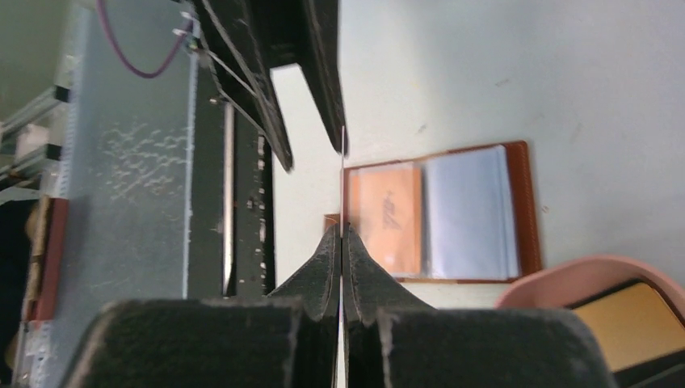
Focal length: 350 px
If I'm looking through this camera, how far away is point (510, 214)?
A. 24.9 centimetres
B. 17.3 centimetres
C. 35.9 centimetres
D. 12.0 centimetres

A

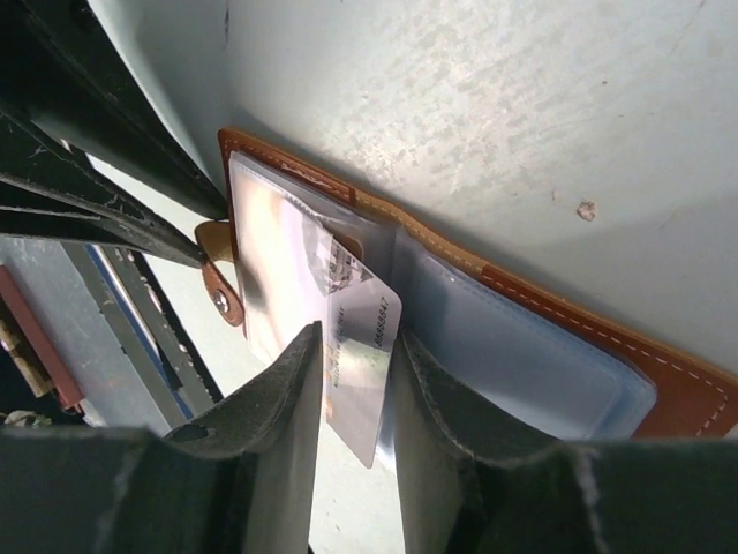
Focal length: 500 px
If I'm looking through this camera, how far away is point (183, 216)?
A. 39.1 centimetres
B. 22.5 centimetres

B

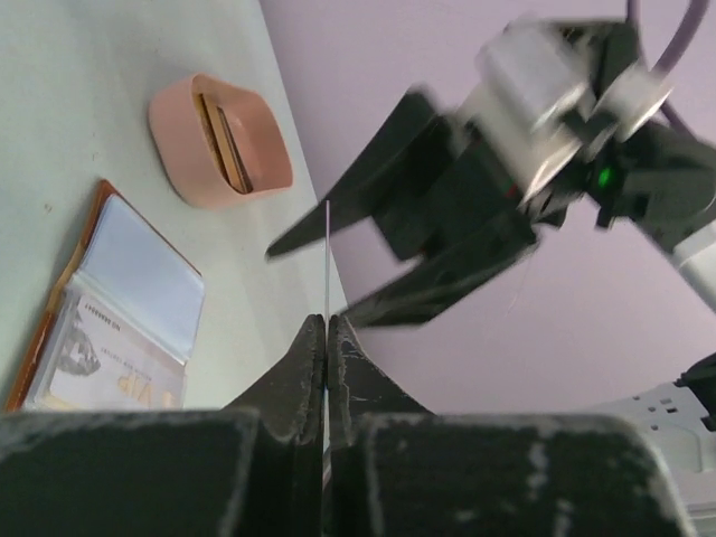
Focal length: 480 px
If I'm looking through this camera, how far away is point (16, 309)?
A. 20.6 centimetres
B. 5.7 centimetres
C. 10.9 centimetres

A

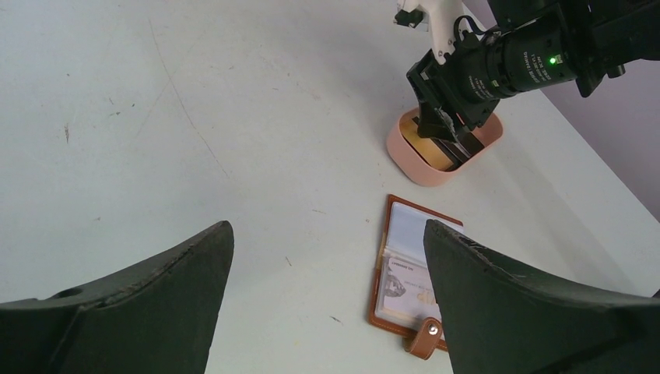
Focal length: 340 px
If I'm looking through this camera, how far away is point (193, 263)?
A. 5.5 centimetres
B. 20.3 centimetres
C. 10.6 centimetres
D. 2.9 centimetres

C

